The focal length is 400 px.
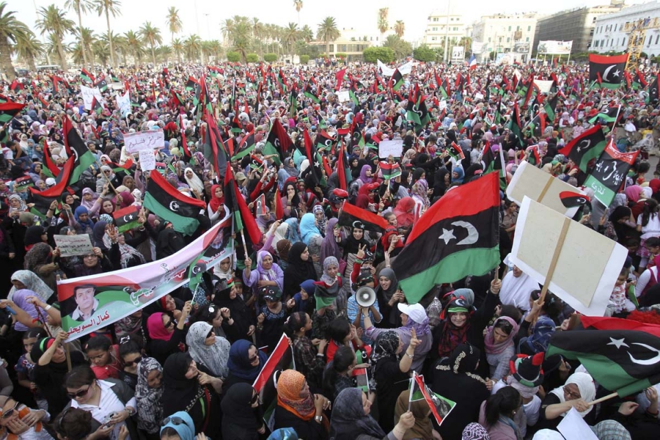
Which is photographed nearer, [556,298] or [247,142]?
[556,298]

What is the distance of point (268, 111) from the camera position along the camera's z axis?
16.1 metres

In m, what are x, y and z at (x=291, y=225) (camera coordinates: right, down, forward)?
(-0.57, 0.09, 5.98)

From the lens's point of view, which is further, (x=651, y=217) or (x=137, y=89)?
(x=137, y=89)

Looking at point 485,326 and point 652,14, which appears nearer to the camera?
point 485,326

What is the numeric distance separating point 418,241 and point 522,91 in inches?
648

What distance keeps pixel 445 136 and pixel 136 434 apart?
10440 mm

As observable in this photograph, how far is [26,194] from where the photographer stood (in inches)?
295

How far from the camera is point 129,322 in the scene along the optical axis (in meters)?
4.03

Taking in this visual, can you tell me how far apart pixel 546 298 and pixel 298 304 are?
8.31 ft

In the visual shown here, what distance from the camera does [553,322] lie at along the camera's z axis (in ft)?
12.0

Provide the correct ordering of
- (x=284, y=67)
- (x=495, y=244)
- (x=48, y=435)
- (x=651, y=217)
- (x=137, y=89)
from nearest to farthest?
(x=48, y=435)
(x=495, y=244)
(x=651, y=217)
(x=137, y=89)
(x=284, y=67)

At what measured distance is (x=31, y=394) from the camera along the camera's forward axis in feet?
12.4

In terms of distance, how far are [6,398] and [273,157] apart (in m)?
6.65

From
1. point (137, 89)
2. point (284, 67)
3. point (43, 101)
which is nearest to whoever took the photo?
point (43, 101)

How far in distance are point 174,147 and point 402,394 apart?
9.68 meters

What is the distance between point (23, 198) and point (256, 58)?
73.1 metres

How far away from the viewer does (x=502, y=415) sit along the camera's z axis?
9.12 feet

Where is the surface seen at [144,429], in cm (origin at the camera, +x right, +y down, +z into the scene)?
(-145, 164, 312)

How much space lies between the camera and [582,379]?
2.93m

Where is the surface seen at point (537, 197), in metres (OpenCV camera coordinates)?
(2.49, -0.27, 4.80)

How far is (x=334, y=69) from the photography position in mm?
44406

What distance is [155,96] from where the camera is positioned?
74.0 ft
